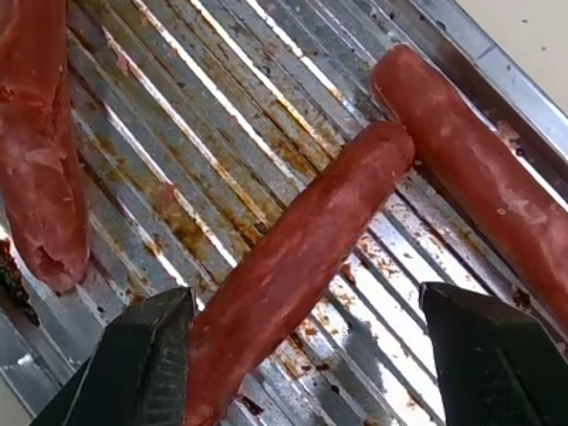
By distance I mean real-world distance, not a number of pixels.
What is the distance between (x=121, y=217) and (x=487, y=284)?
9.8 cm

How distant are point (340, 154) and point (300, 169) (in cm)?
1.1

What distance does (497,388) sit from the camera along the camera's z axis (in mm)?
69

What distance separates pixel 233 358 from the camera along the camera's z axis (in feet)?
0.413

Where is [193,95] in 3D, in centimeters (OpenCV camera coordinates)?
(-2.5, -3.2, 16.0)

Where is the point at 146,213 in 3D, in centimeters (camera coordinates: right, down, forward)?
(-3.6, 0.0, 14.7)

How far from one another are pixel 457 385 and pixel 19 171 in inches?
3.96

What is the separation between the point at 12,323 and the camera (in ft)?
0.431

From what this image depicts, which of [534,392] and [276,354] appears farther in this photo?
[276,354]

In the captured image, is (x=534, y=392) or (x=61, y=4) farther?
(x=61, y=4)

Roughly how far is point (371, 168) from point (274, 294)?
41 millimetres

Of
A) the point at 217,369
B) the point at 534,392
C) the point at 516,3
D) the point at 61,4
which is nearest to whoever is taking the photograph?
the point at 534,392

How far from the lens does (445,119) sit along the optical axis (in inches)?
5.82

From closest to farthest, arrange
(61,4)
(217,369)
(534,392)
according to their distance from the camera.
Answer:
(534,392) → (217,369) → (61,4)

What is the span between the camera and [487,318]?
0.251 feet

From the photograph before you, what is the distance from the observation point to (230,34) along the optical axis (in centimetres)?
16.7

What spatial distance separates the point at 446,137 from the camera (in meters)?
0.147

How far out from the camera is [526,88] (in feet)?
0.517

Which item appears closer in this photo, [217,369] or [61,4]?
[217,369]

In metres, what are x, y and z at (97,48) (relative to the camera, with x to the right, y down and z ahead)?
(-0.053, -0.046, 0.162)

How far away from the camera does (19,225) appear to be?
12.4 centimetres

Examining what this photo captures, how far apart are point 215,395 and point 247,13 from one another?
109mm

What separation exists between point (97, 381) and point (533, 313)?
0.386 ft
